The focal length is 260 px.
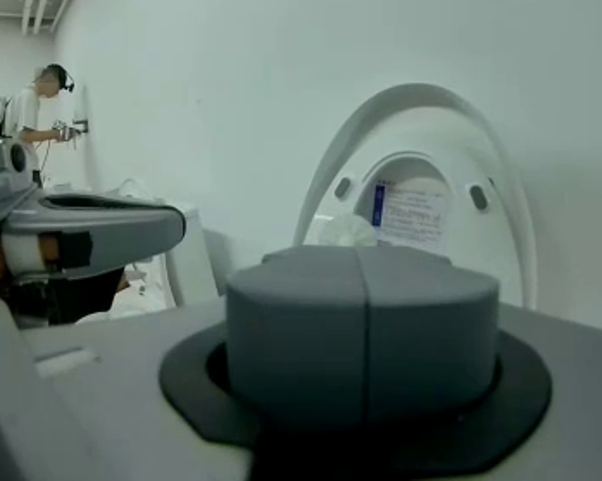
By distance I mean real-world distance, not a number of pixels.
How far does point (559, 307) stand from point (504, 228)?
334mm

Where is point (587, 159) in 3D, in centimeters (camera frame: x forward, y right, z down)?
(26.6, 48.5, -10.0)

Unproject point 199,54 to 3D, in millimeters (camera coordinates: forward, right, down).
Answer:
(678, -355, -555)

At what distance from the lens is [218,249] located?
0.975 m

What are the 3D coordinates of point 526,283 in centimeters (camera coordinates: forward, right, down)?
(28.4, 29.8, 8.1)

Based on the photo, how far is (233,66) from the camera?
615 mm

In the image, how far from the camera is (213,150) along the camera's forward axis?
2.573 ft

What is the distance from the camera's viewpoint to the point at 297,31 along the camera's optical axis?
468mm

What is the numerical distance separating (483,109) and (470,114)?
2.38 inches

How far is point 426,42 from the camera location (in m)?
0.335

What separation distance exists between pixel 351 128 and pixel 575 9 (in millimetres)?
473

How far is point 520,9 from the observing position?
0.216m

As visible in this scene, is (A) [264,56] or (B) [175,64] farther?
(B) [175,64]

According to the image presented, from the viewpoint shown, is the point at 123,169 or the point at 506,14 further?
the point at 123,169

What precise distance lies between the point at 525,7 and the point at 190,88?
0.939 metres

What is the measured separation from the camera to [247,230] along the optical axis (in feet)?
2.739

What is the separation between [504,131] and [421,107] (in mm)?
159

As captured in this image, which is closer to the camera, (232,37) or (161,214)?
(161,214)

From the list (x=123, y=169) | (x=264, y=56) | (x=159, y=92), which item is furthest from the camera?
(x=123, y=169)

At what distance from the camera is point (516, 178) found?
276 millimetres

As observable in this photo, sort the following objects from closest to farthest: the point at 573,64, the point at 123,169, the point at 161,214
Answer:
the point at 161,214 < the point at 573,64 < the point at 123,169

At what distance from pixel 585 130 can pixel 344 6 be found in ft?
1.765

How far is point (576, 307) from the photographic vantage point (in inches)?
15.25
